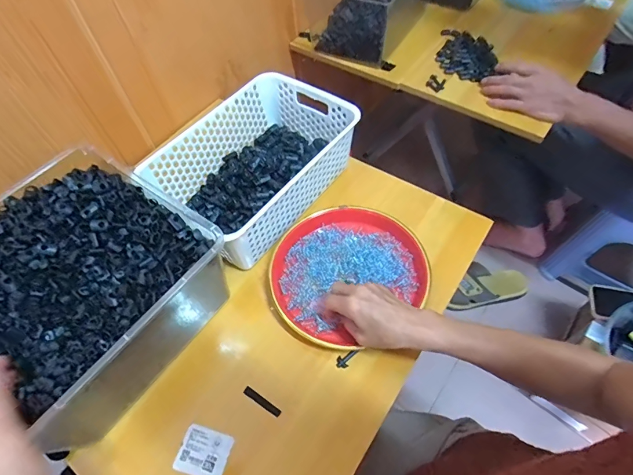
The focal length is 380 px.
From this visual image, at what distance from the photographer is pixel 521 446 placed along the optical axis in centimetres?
41.9

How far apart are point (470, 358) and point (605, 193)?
26.18 inches

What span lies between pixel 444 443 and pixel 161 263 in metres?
0.429

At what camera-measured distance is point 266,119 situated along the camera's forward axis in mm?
711

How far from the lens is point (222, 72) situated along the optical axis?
81.3 centimetres

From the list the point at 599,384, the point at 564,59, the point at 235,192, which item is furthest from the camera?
the point at 564,59

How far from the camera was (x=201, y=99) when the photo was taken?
0.802 meters

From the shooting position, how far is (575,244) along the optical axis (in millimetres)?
1001

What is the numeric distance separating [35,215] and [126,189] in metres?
0.107

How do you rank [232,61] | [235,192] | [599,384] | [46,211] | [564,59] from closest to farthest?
[599,384]
[46,211]
[235,192]
[232,61]
[564,59]

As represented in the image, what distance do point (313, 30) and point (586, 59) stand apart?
716 millimetres

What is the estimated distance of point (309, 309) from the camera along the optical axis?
529 millimetres

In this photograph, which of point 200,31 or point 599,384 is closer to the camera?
point 599,384

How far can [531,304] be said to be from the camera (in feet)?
3.428

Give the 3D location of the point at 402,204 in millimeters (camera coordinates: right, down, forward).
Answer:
(151, -58, 669)

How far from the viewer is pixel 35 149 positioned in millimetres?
571

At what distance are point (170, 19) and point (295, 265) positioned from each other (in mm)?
488

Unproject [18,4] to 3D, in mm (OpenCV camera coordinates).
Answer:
(-374, -292, 479)

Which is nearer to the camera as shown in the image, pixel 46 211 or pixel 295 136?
pixel 46 211

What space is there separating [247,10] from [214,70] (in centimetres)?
13.8

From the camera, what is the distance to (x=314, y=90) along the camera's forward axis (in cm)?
63.0

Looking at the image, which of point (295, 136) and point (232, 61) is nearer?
point (295, 136)

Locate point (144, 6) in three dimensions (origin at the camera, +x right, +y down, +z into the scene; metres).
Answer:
(-0.275, -0.369, 0.609)
